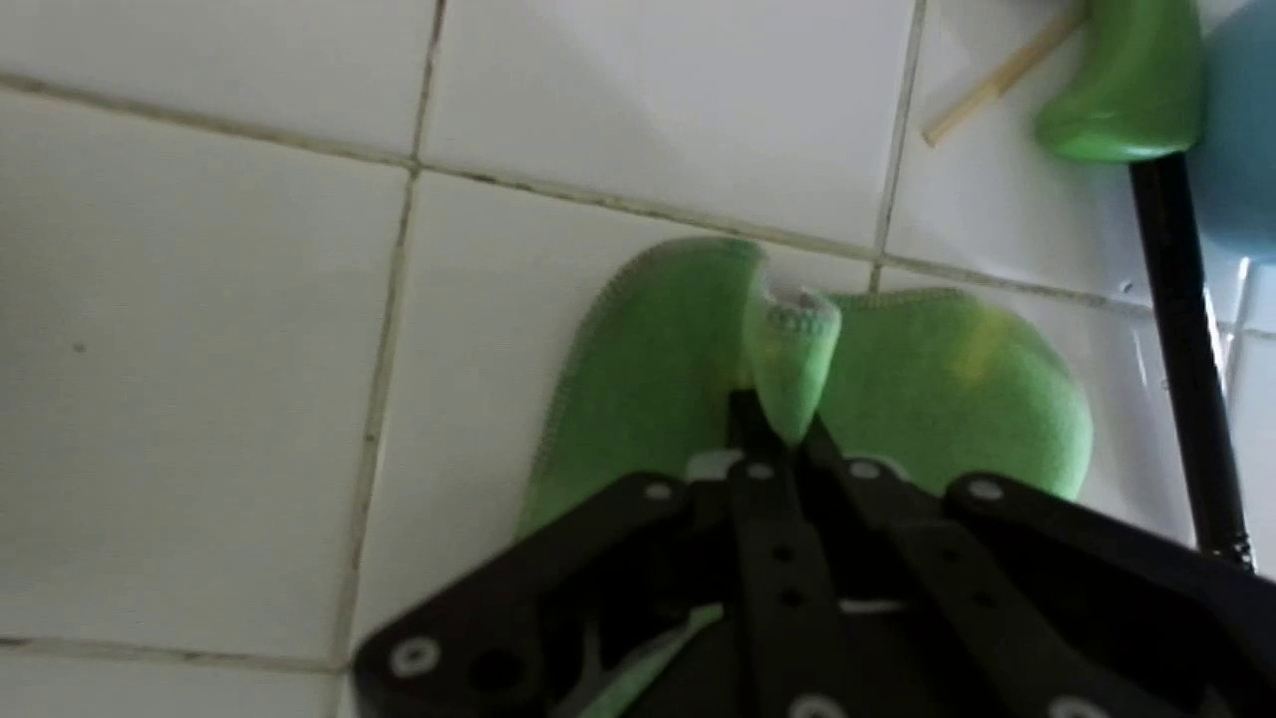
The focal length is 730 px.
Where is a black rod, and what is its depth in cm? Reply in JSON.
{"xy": [1162, 190], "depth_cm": 17.9}
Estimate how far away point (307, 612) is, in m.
0.160
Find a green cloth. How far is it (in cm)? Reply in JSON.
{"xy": [945, 390], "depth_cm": 17.5}
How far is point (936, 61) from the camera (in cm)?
18.1
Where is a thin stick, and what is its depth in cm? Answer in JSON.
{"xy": [954, 116], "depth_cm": 18.3}
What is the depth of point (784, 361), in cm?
14.6
